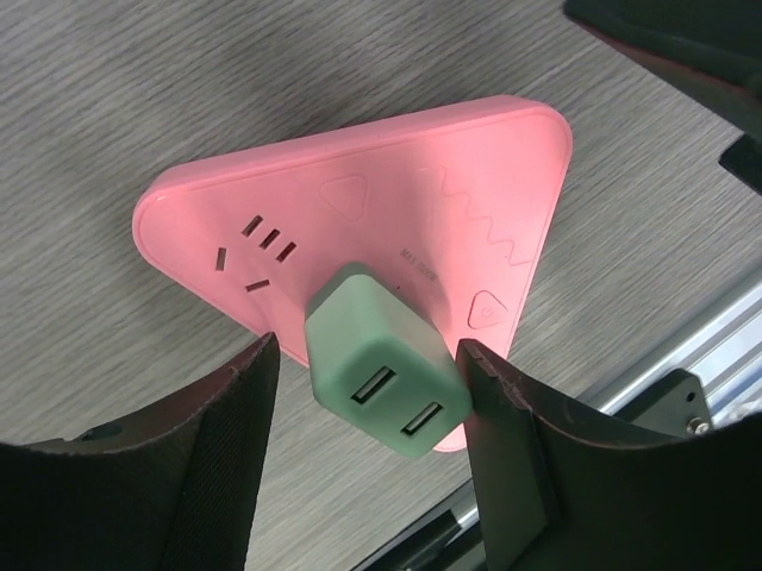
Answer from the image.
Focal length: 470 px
the on-screen vertical direction for getting the socket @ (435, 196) to the plug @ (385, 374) is down
Best lateral move for the gripper to line up with the socket: right.
